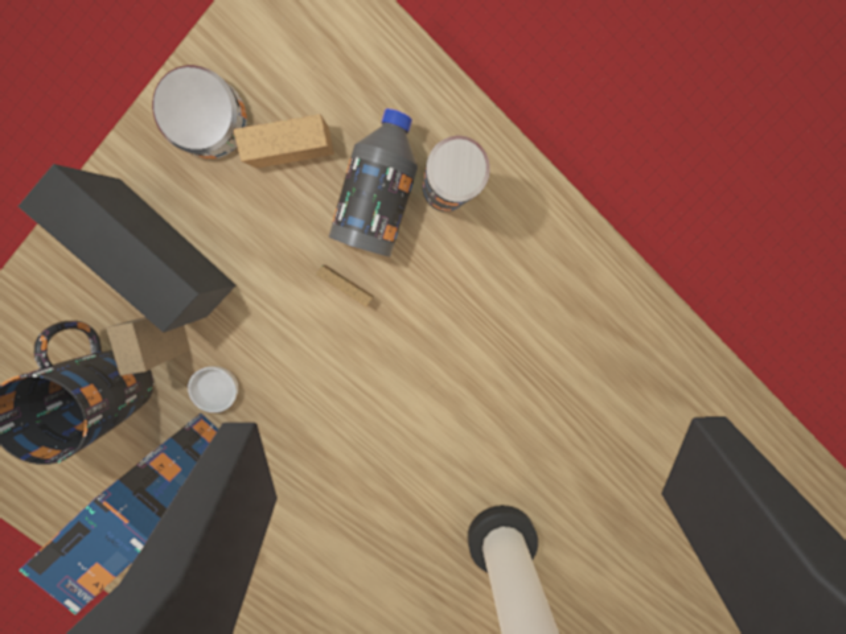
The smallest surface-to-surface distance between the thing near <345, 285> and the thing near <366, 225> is 0.03 metres.
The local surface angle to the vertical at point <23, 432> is 0°.
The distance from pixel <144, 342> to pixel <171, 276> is 0.08 metres.
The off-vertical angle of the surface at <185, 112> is 90°.
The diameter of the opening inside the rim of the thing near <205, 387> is 0.05 metres.
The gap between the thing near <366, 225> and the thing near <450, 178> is 0.01 metres.
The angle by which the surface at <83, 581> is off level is 0°.
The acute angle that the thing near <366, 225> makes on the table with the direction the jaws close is 72°.
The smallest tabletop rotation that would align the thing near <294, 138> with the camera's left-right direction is 10°.
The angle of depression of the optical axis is 80°.
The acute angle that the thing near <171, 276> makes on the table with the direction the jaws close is 46°.
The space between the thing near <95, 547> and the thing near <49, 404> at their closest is 0.05 metres.
